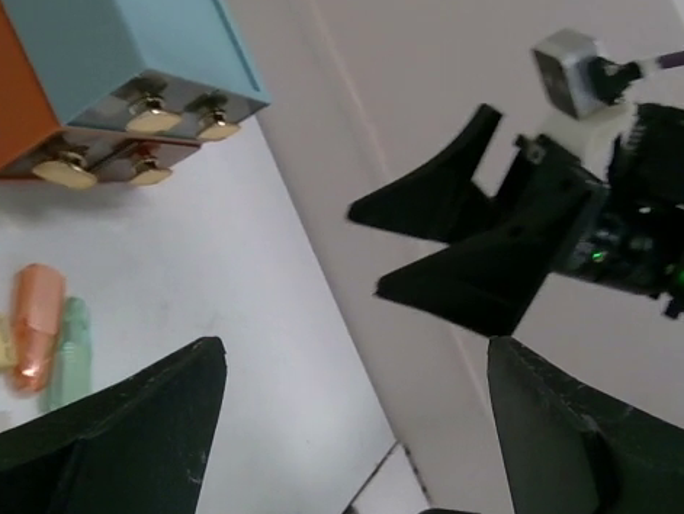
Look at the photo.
Operator: Which is closest to the camera between point <615, 42> and point <548, 490>?
Robot: Point <548, 490>
Operator: Find the depth of point <39, 511>. [cm]
Robot: Approximately 7.0 cm
Operator: Depth reading at point <401, 272> in cm?
Robot: Approximately 30.0 cm
Operator: How far is point <340, 253> from me, looking through this camera in cm?
Robot: Approximately 80.9 cm
Operator: What depth would a depth sensor at the camera report for point <202, 80> in cm?
Robot: Approximately 38.4 cm
